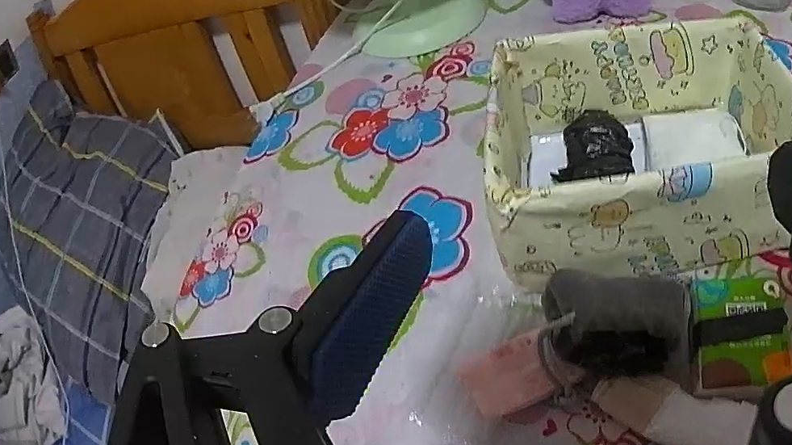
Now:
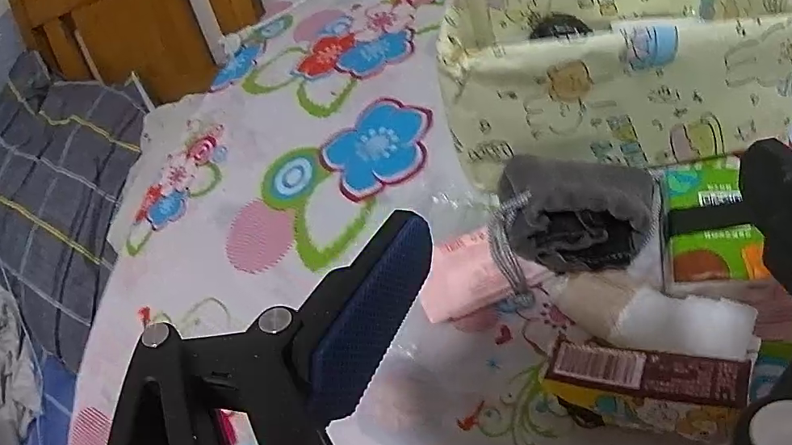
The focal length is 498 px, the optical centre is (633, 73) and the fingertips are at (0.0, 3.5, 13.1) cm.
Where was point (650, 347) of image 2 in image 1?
out of view
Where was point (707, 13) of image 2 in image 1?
[735, 109]
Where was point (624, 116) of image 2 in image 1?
[659, 236]
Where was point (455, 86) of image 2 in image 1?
[504, 220]
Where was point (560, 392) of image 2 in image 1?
out of view
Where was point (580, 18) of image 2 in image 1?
[614, 113]
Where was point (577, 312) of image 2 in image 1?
[615, 409]
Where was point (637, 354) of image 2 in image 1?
out of view
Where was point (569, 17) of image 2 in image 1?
[603, 113]
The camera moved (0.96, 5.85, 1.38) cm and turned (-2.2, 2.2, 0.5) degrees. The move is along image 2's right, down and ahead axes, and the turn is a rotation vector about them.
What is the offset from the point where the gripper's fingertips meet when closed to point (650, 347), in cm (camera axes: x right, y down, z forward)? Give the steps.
Match in image 1: out of view, so can't triangulate
Estimated depth ≈ 19.4 cm
Right of the camera ≈ 0.7 cm
Down from the camera ≈ 11.9 cm
From the fingertips = (right, down, depth) − fingertips = (0.7, 11.9, 19.4) − (0.0, 3.5, 13.1) = (0.7, 8.4, 6.3) cm
Would closing now pinch that exact spot? no
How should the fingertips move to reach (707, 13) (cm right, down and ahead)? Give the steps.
Match in image 1: (735, 109)
Lens distortion: small
Corrected for the turn = (735, 109) rotated by (2.2, -2.2, -0.5) degrees = (715, 89)
Parallax in y = 89 − 13 = 76 px
Pixels from centre = 89 − 73 = 16 px
Depth = (focal length × move down − pixels from centre × move ahead) ÷ parallax = (498 × 5.85 − 16 × 1.38) ÷ 76 = (2913.3 − 22.08) ÷ 76 = 2891.22 ÷ 76 = 38.0 cm
Right of the camera = (x − centre x) × depth ÷ focal length = (707 − 633) × 38.0 ÷ 498 = 5.6 cm
Down from the camera = (y − centre y) × depth ÷ focal length = (13 − 73) × 38.0 ÷ 498 = -4.6 cm
From the fingertips = (right, down, depth) − fingertips = (5.6, -4.6, 38.0) − (0.0, 3.5, 13.1) = (5.6, -8.1, 24.9) cm
Would closing now pinch that exact spot? no
